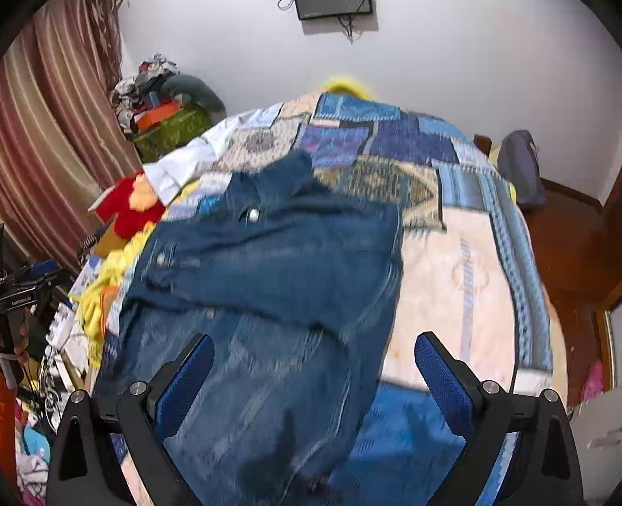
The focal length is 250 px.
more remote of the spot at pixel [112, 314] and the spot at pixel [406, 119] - The spot at pixel [406, 119]
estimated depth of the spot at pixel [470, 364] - 20.9 centimetres
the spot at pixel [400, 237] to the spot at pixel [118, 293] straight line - 53.2 centimetres
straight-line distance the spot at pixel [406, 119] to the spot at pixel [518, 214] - 41.3 centimetres
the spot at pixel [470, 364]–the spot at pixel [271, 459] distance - 21.9 centimetres
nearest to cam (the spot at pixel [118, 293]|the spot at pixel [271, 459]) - The spot at pixel [271, 459]
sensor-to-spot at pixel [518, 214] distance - 35.0 centimetres
